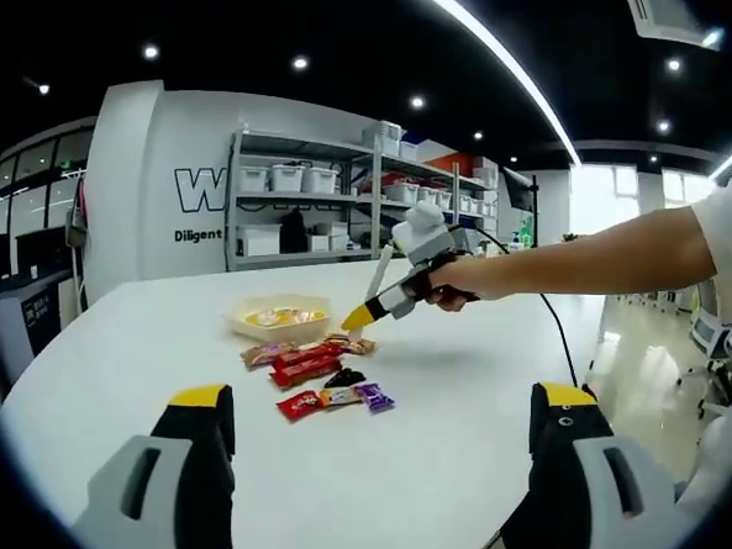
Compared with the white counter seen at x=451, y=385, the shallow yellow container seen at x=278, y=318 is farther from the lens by 0.17 metres.
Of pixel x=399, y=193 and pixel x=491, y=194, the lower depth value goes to pixel x=399, y=193.
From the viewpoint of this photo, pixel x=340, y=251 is 2.69 metres away.
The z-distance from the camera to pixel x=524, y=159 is 4.44 metres.
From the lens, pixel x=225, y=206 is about 2.39 metres away.
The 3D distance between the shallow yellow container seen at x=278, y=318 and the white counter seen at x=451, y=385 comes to 0.31 metres.
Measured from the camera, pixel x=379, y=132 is 2.72 metres away.
